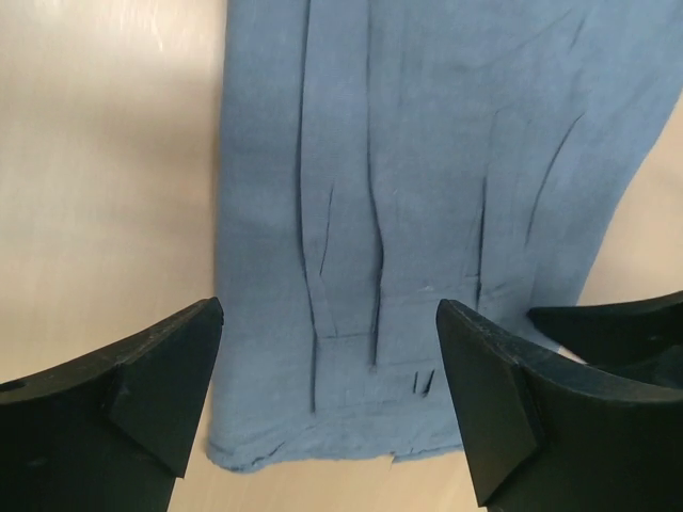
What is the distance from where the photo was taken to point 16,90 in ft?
0.484

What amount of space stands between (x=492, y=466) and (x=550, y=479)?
0.028 m

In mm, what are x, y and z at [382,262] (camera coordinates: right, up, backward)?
(20, 0, -221)

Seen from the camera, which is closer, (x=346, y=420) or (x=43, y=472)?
(x=43, y=472)

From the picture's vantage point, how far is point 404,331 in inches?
9.54

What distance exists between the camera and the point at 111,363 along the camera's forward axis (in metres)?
0.087

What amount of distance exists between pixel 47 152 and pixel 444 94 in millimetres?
164

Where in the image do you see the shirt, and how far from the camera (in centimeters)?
(427, 160), 20.2 centimeters

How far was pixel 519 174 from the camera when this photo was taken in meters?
0.228

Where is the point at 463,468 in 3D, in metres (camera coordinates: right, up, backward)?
(0.093, -0.161, -0.322)

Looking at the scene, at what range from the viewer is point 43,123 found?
0.153 meters

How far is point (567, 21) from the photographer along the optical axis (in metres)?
0.193

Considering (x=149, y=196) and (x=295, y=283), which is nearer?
(x=149, y=196)

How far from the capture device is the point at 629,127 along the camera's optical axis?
0.233 m

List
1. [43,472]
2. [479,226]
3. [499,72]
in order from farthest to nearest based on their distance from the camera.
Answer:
[479,226], [499,72], [43,472]

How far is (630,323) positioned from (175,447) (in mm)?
225

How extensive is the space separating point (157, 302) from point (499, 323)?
197 mm

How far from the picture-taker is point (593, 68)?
0.692 ft
